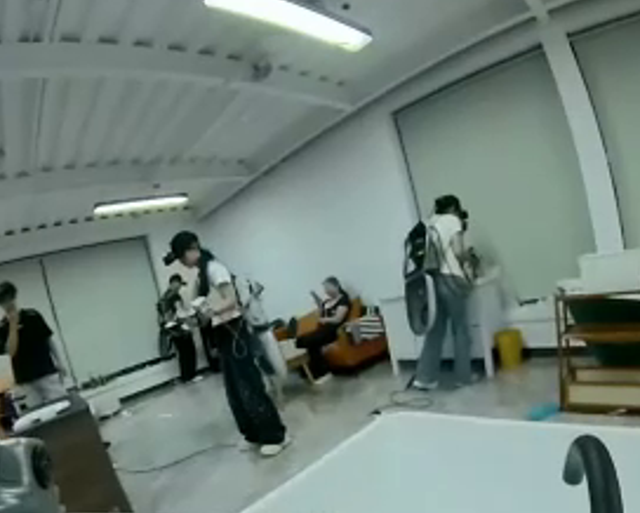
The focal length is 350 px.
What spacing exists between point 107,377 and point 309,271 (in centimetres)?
337.9

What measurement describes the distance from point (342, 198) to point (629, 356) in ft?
10.318

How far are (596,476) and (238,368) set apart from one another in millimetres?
2256

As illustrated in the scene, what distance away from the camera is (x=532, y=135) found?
2.823m

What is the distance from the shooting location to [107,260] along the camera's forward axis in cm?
496.8

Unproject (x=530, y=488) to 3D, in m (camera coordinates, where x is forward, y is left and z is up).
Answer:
(0.697, -0.548, -0.561)

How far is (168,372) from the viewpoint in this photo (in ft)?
16.480

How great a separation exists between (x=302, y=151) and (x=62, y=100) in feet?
8.787

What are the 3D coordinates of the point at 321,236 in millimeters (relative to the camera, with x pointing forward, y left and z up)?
(4387, -13, 246)

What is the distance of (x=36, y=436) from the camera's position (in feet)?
4.084

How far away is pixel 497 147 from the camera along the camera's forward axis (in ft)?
9.988

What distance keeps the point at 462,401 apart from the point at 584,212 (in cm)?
185.1

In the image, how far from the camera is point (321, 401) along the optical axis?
9.591 feet

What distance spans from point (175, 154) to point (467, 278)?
3395mm

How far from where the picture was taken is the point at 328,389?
319.2 cm

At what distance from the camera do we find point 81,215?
15.252 feet

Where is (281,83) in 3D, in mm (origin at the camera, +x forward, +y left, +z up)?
(2962, 317, 1451)

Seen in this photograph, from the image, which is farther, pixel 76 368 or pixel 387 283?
pixel 76 368

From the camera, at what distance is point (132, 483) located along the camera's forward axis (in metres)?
2.030

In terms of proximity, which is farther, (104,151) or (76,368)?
(76,368)

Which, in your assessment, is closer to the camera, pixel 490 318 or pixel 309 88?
pixel 490 318

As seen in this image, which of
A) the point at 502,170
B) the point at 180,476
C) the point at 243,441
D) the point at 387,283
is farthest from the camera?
the point at 387,283

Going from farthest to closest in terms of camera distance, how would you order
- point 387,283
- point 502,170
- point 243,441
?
1. point 387,283
2. point 502,170
3. point 243,441
